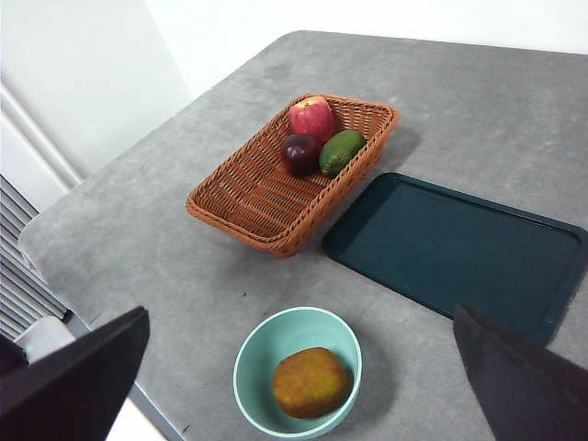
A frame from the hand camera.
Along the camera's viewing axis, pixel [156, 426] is 17 inches out.
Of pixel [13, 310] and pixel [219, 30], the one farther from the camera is pixel [13, 310].
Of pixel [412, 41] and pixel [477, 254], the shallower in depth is pixel [477, 254].
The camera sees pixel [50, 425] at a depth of 3 inches.
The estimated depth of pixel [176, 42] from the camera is 56 inches.
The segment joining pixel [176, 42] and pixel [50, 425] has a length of 60 inches.
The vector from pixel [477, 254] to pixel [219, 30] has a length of 41 inches.
